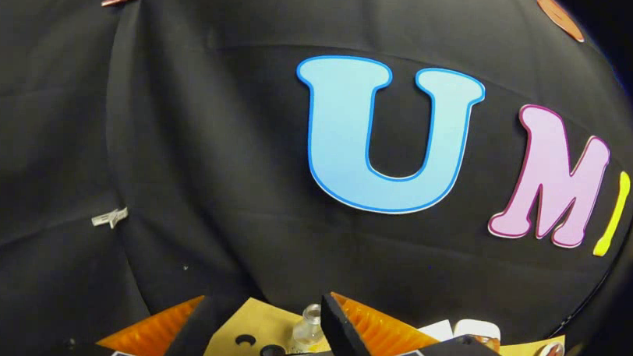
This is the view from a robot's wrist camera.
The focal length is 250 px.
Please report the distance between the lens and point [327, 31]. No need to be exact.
38 centimetres

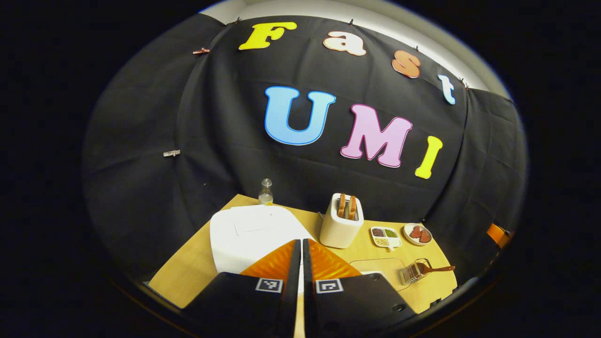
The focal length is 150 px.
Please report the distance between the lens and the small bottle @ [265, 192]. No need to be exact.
59 centimetres

